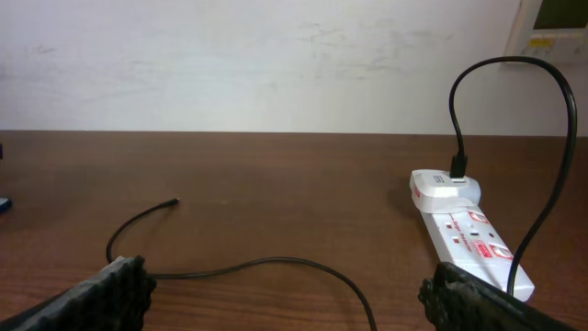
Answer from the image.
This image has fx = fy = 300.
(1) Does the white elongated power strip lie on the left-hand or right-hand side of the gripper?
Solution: Right.
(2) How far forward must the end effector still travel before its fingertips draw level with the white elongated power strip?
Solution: ~16.8 cm.
